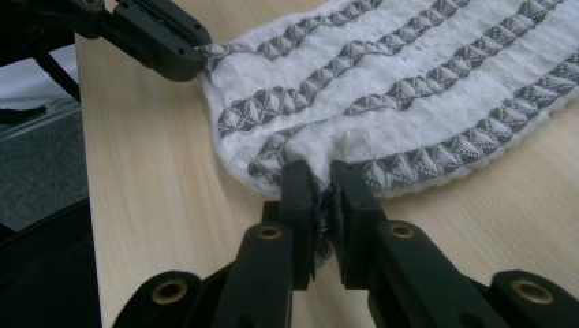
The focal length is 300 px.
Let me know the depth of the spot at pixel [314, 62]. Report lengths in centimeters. 16.3 cm.
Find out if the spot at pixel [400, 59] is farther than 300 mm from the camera No
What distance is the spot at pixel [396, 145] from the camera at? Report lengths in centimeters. 10.5 cm or so.
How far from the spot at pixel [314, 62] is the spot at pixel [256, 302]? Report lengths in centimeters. Straight line: 14.0 cm.
